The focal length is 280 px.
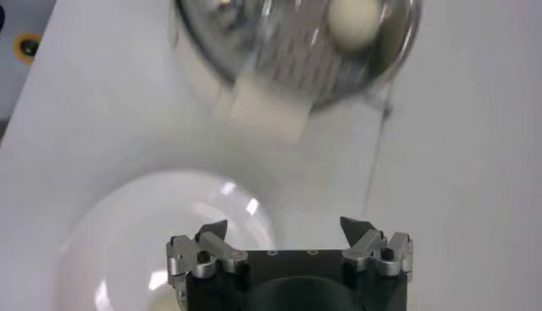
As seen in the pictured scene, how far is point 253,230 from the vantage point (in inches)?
18.22

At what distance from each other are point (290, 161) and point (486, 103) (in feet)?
1.966

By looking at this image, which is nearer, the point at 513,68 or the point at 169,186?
the point at 169,186

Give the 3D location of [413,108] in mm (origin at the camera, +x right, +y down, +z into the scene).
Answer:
(320, -119, 633)

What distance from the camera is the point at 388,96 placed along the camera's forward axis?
0.606 meters

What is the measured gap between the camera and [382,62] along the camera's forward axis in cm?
35.2

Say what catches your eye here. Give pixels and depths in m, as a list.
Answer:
- steamer (279, 51): 0.346 m
- plate (128, 229): 0.396 m

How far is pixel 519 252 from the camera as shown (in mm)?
788

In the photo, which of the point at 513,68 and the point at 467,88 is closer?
the point at 467,88

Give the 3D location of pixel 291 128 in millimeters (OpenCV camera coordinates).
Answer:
(20, -34, 299)

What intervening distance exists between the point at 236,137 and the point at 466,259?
2.168 feet

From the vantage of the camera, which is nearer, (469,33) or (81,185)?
(81,185)

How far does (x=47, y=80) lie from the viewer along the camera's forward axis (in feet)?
1.213

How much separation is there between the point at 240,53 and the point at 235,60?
0.050 ft

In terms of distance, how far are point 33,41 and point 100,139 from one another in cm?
64.0

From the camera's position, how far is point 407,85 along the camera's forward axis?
626 millimetres

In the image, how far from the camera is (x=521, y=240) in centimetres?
79.2

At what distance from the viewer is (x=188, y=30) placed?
287mm
